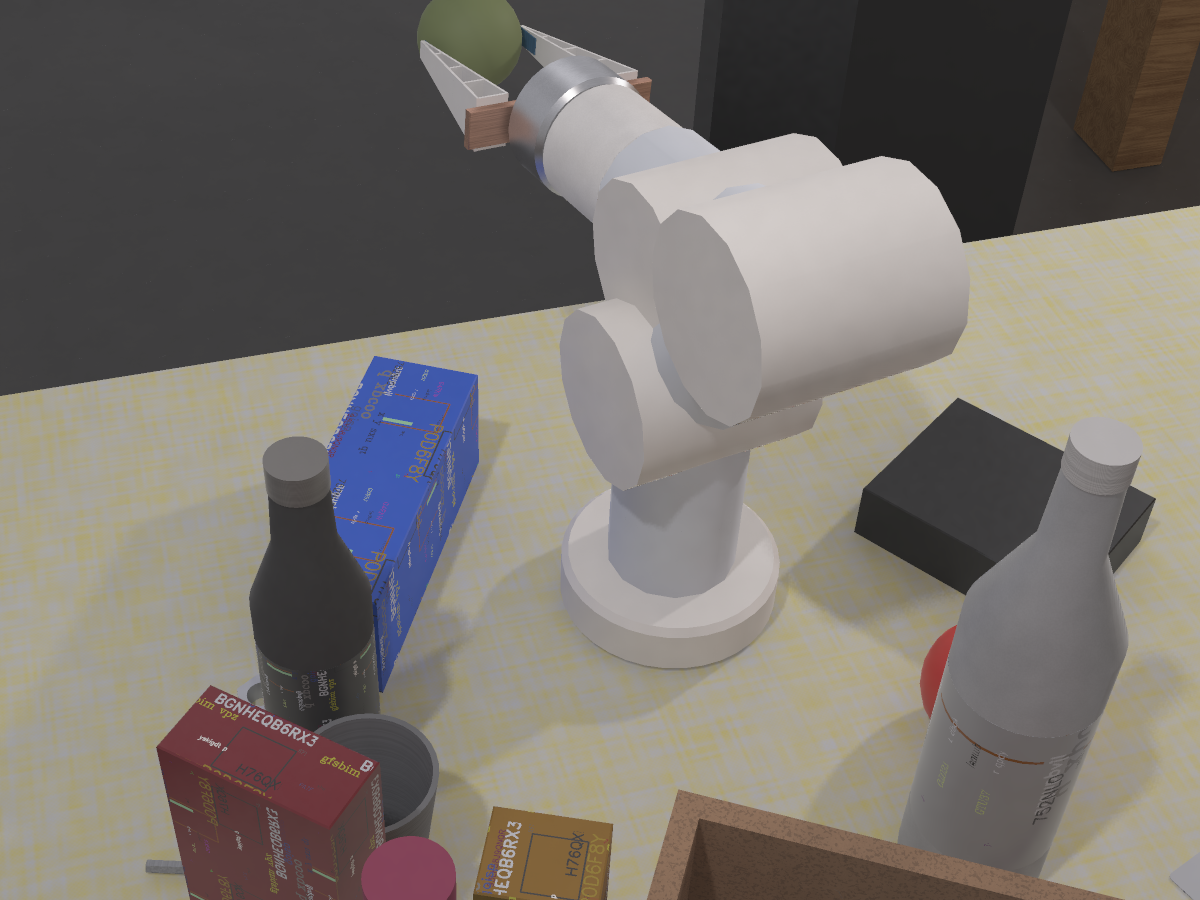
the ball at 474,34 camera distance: 1.048 m.
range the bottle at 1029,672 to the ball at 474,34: 0.532 m.
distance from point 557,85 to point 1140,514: 0.443 m.
